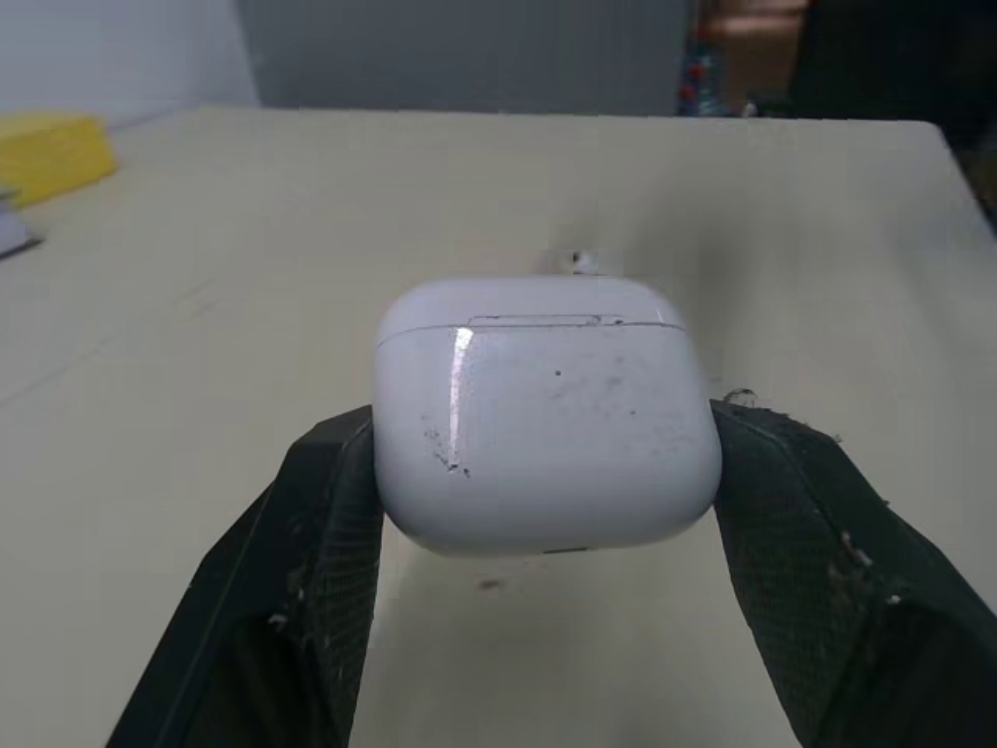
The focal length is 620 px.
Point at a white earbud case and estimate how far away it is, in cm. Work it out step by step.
Location: (546, 413)
Edge pixels: (372, 422), (708, 406)
Span in the image = sqrt((708 - 372)**2 + (422 - 406)**2) = 336 px
Physical span ~ 4.7 cm
Distance = focal length * physical span / span in the image = 620 * 4.7 / 336 = 8.7 cm
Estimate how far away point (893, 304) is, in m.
0.27
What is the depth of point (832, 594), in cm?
6.3
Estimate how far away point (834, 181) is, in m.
0.39
